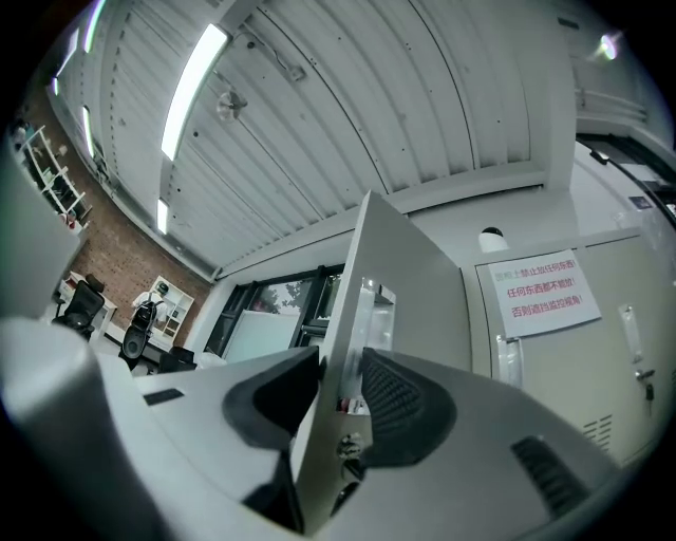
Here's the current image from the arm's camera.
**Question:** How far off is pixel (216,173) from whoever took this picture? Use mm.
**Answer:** Roughly 1376 mm from the viewpoint.

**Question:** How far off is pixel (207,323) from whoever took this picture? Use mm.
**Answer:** Roughly 2671 mm from the viewpoint.

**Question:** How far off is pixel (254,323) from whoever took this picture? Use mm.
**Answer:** Roughly 2106 mm from the viewpoint.

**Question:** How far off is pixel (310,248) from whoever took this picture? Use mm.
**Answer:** Roughly 1727 mm from the viewpoint.

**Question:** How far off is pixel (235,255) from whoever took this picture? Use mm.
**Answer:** Roughly 2841 mm from the viewpoint.

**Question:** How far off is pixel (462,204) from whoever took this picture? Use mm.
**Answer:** Roughly 953 mm from the viewpoint.

